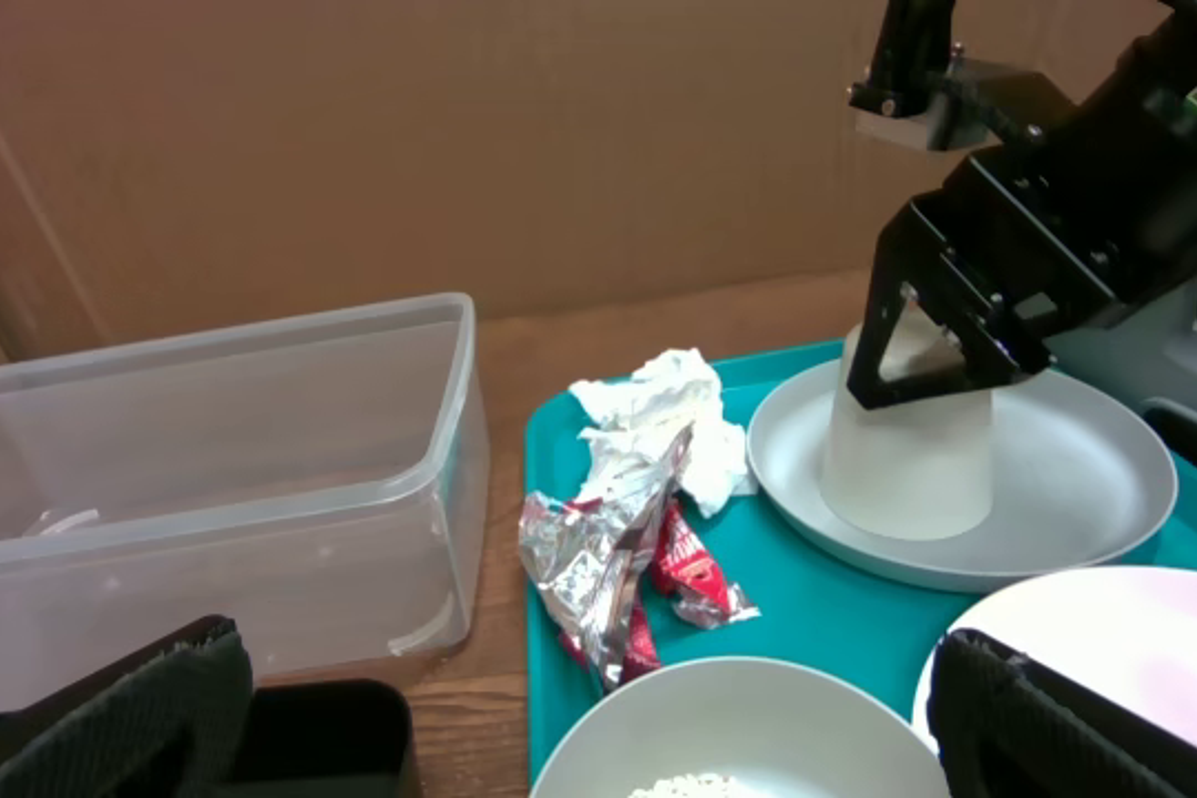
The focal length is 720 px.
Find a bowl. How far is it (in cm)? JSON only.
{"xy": [750, 719], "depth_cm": 22.8}
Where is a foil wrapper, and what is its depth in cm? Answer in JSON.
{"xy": [586, 539], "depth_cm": 29.3}
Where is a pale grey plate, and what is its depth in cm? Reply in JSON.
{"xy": [1085, 468], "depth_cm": 34.5}
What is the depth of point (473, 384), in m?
0.354
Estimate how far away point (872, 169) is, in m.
0.569
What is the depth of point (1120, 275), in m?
0.209
